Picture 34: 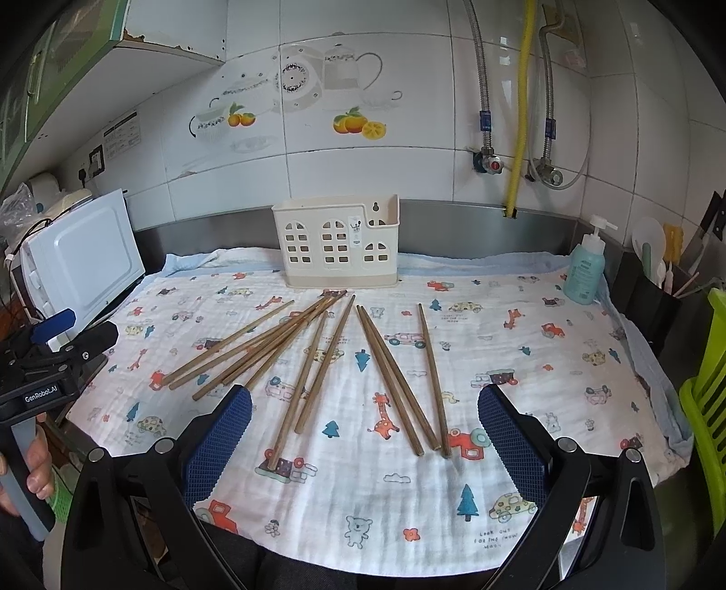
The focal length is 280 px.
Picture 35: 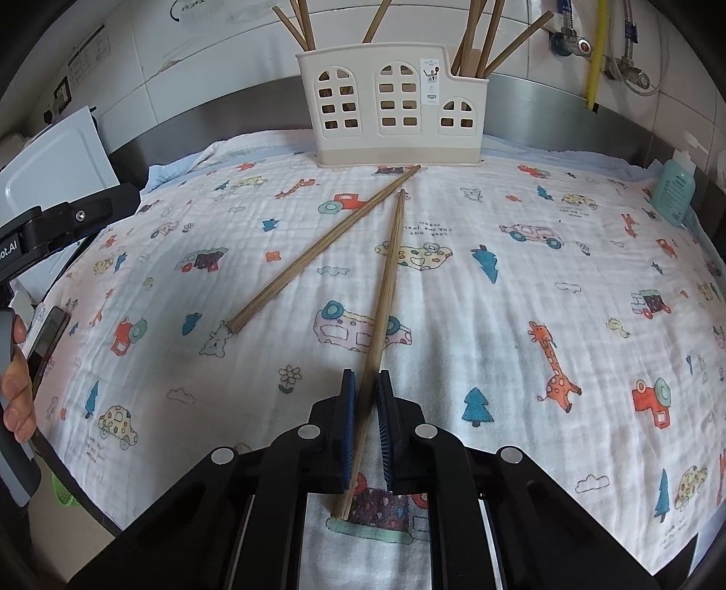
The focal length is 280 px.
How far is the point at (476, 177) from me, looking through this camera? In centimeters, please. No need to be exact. approximately 25 centimeters
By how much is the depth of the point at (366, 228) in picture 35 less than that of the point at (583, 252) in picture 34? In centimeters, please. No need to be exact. 16 centimeters
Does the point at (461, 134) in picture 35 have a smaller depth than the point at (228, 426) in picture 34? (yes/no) no
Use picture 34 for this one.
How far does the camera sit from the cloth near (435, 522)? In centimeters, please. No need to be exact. approximately 16 centimeters
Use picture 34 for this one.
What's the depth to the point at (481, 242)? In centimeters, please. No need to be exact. approximately 53 centimeters
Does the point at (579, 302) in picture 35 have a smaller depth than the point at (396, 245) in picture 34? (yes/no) yes
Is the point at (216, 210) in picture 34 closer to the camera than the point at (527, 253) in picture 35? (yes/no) no
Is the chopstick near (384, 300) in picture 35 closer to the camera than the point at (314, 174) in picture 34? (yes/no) yes
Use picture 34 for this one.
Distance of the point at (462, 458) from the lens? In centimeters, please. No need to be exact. approximately 21 centimeters
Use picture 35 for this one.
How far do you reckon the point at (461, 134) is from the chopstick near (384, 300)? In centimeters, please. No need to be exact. approximately 22 centimeters
